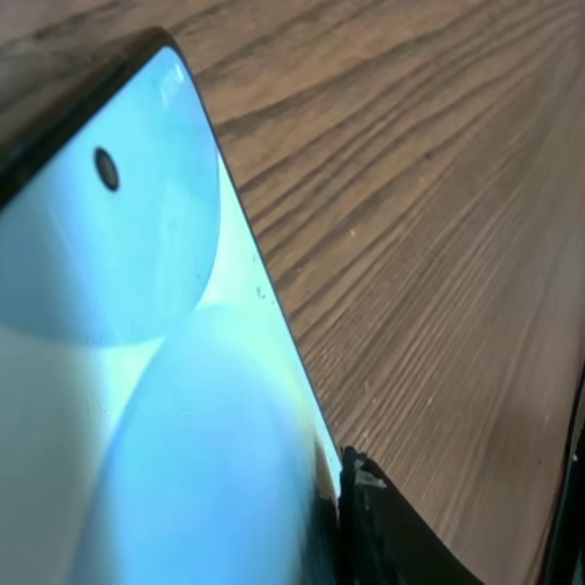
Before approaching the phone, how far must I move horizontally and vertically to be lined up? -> 2.5 cm left and 3.1 cm up.
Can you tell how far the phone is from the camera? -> 6.0 cm.
